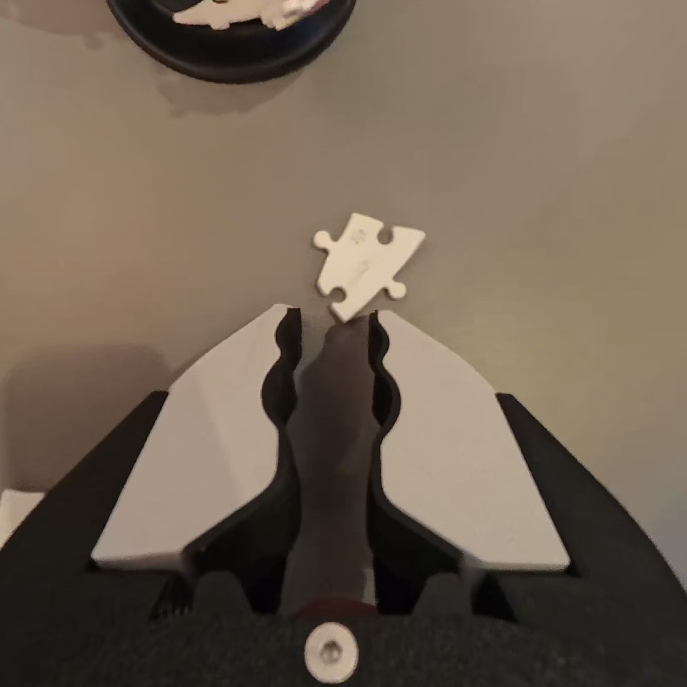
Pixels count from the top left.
Comparing how far the point at (67,459) and the point at (283,521) are from the camera, the farther is the point at (67,459).
Comparing how far the point at (184,150) and the point at (109,494) are from the camera, the farther is the point at (184,150).
Comparing how far the point at (322,107) and the point at (38,648) are from the camera, the farther is the point at (322,107).
Measured from the camera, the point at (400,224) is 15.3 cm away.
A string stretched from the point at (184,150) to the point at (109,494) would measure 12.1 cm.
The distance from the point at (400,224) to the point at (283,521) is 11.2 cm.
